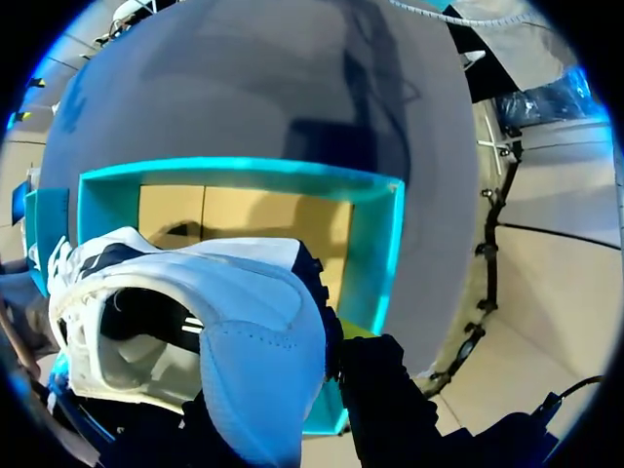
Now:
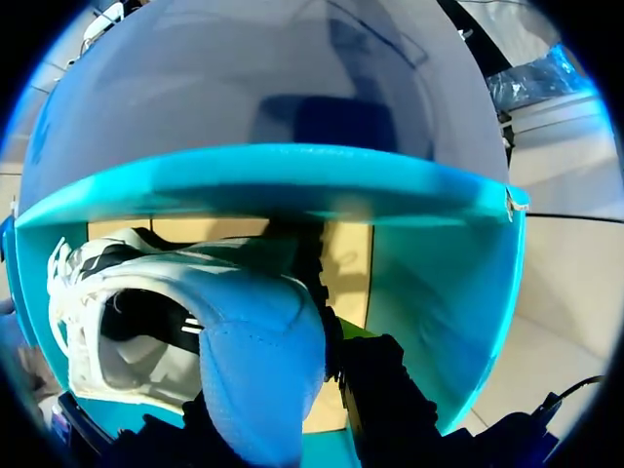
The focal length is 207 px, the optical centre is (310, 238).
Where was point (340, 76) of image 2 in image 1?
[347, 104]
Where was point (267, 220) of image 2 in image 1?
hidden
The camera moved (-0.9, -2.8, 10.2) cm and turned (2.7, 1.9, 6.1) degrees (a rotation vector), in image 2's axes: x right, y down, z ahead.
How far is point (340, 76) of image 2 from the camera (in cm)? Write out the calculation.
Match in image 1: (347, 104)
Lens distortion: too large to triangulate
Depth by eye ≈ 16.4 cm
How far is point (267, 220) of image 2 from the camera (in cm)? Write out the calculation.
Match in image 1: hidden, so can't triangulate
Depth by eye ≈ 16.9 cm
